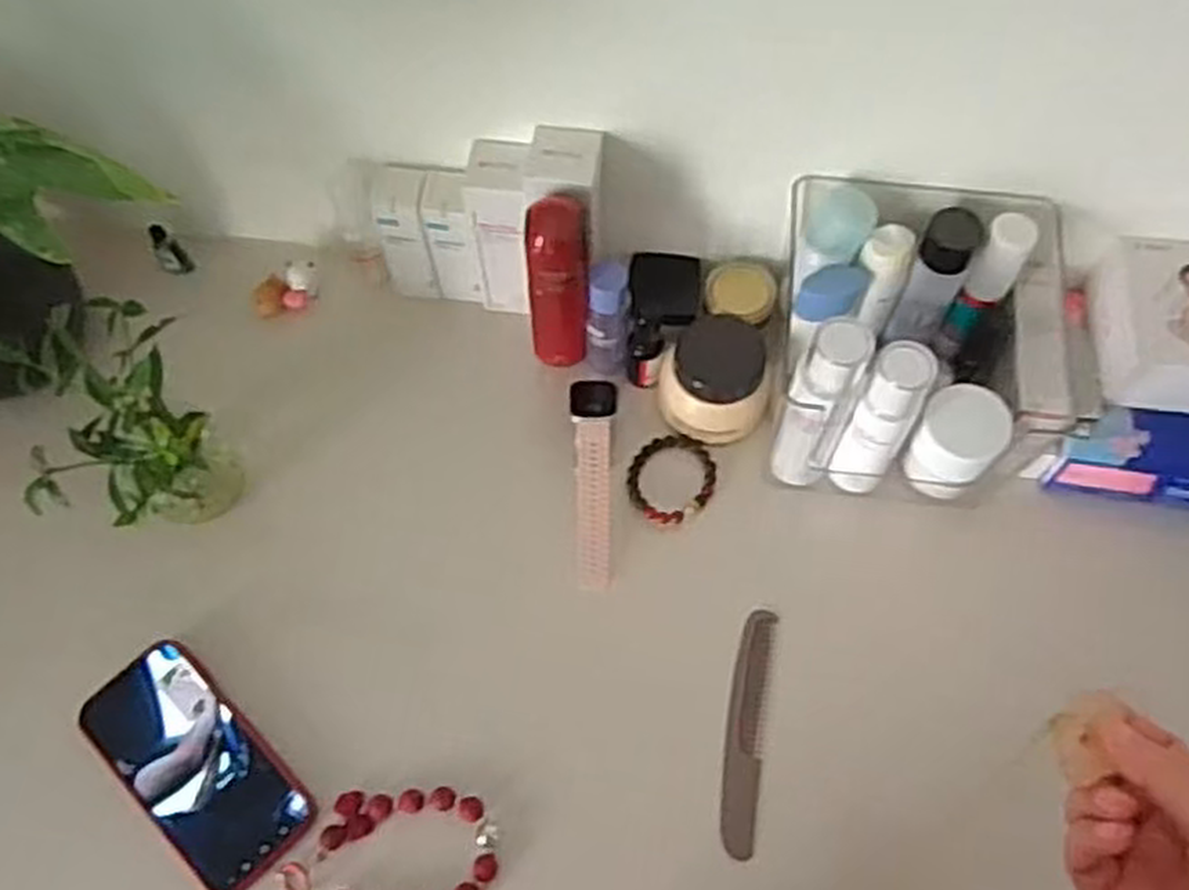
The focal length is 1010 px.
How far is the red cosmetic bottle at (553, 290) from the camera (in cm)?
72.1
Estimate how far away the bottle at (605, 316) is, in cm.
74.1
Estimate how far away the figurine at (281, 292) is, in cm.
81.1
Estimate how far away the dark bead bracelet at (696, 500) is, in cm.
74.2
